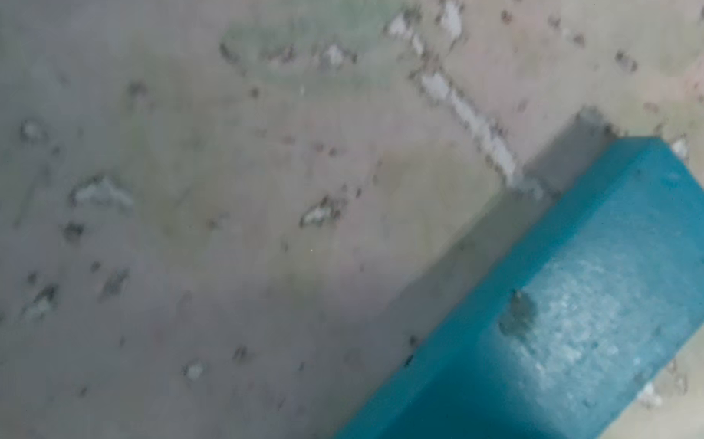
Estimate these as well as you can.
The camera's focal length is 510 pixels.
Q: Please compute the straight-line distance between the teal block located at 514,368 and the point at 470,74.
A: roughly 1.9 inches
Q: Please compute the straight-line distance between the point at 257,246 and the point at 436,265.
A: roughly 1.3 inches
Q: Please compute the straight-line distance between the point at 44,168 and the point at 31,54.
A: roughly 0.7 inches
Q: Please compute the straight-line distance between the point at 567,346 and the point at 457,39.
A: roughly 2.1 inches
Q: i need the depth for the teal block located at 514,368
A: 3.3 inches, roughly.
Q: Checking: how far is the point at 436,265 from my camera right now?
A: Looks like 3.8 inches.
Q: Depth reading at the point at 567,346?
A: 3.3 inches, roughly.
